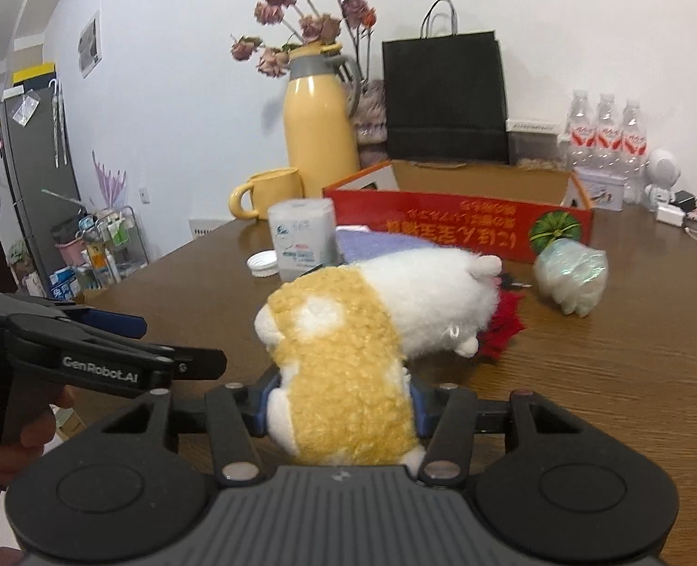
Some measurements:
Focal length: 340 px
1. closest to cam between pixel 493,450 and pixel 160,307?
Pixel 493,450
2. Is pixel 297,205 further away from the camera than pixel 205,59? True or false?
False
3. Which is nearer in depth, pixel 221,334 or pixel 287,412?
Pixel 287,412
